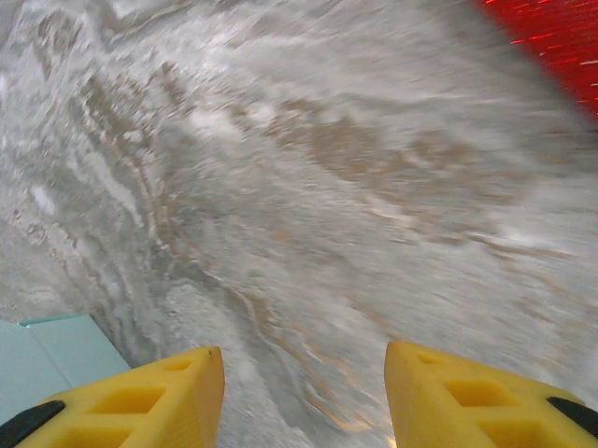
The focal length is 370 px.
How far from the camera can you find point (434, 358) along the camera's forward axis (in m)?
0.080

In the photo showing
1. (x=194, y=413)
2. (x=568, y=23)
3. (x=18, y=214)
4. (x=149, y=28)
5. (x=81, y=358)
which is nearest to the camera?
(x=194, y=413)

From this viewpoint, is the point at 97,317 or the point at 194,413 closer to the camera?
the point at 194,413

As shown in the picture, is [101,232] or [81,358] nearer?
[81,358]

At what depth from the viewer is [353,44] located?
0.174 m

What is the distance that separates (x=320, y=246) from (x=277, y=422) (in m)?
0.092

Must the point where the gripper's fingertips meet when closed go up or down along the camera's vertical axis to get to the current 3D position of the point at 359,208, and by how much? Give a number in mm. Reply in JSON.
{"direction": "up", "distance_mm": 43}

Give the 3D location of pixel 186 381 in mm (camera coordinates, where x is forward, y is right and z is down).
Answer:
(71, -22, 31)

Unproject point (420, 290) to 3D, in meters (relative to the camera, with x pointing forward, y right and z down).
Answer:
(0.158, 0.052, 0.029)

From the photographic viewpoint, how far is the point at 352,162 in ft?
0.565

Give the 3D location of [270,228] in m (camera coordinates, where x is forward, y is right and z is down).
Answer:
(0.189, -0.015, 0.002)

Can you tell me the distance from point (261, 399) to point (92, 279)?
14.1 centimetres

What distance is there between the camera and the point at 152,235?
8.71 inches

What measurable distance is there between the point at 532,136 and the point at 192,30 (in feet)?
0.621

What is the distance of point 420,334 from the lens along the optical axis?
15.7 cm

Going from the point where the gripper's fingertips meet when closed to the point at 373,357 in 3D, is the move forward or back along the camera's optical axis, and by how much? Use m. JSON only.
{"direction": "forward", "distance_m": 0.071}

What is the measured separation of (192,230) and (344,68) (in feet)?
0.390

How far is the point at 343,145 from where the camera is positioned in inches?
6.87

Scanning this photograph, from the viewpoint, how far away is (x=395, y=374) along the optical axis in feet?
0.277

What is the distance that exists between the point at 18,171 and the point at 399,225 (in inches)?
11.46

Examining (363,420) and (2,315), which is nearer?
(363,420)

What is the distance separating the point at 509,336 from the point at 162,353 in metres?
0.182

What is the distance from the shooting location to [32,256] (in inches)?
10.58

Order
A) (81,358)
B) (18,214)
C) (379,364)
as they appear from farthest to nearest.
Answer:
1. (18,214)
2. (81,358)
3. (379,364)

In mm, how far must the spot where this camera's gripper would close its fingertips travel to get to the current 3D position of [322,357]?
86

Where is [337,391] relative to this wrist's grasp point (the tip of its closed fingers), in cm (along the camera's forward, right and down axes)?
(7.7, 1.7, 4.3)

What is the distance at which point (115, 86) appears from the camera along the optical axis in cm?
24.0
